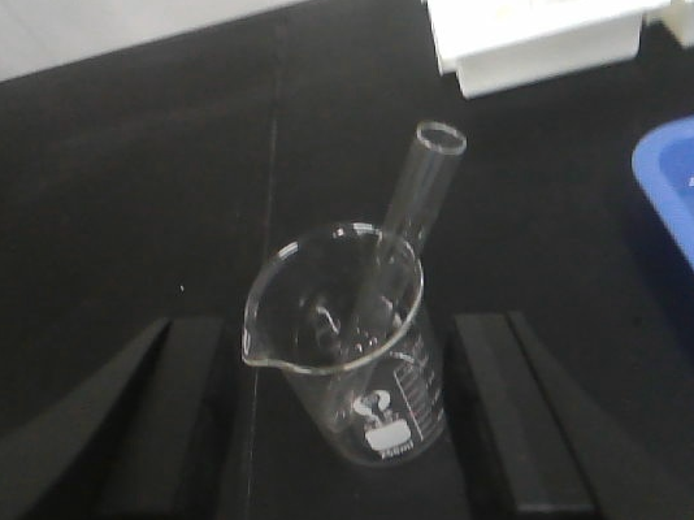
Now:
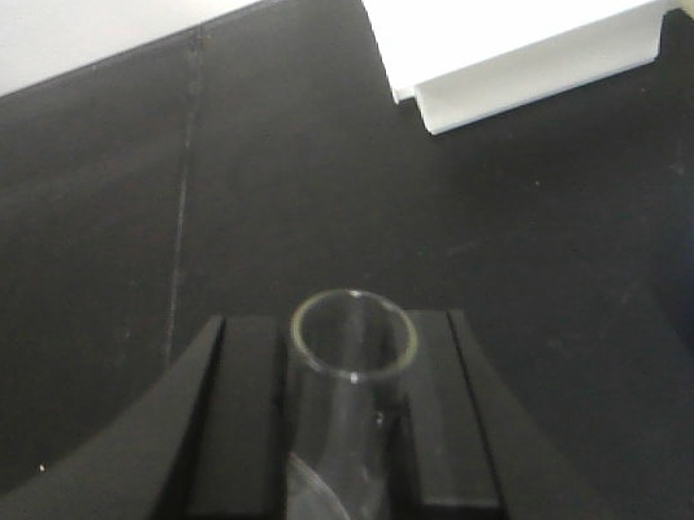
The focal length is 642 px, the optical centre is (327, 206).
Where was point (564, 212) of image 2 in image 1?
[553, 153]
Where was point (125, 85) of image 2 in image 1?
[224, 46]
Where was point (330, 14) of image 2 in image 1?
[394, 5]
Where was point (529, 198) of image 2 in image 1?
[531, 143]
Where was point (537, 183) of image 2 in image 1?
[537, 134]
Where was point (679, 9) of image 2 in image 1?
[658, 20]
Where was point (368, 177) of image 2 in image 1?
[416, 124]
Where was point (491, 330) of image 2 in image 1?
[493, 221]
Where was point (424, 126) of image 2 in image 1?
[461, 93]
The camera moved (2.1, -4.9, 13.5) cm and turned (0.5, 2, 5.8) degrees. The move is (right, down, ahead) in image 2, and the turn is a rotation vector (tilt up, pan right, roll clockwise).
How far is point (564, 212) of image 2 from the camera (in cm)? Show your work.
In image 1: (553, 153)
Lens distortion: small
With the camera's turn undone = (553, 153) rotated by (-0.5, -2, -5.8) degrees = (522, 138)
Disparity in y = 138 - 212 = -74 px
Pixels from centre = 138 - 206 = -68 px
Depth = (focal length * move down - pixels from centre * move ahead) / disparity = (642 * (-4.9) - (-68) * 13.5) / (-74) = (-3145.8 - (-918)) / (-74) = -2227.8 / (-74) = 30.1 cm
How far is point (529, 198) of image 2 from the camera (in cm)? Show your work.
In image 1: (531, 143)
Lens distortion: small
With the camera's turn undone = (531, 143) rotated by (-0.5, -2, -5.8) degrees = (499, 130)
Disparity in y = 130 - 198 = -68 px
Pixels from centre = 130 - 206 = -76 px
Depth = (focal length * move down - pixels from centre * move ahead) / disparity = (642 * (-4.9) - (-76) * 13.5) / (-68) = (-3145.8 - (-1026)) / (-68) = -2119.8 / (-68) = 31.2 cm
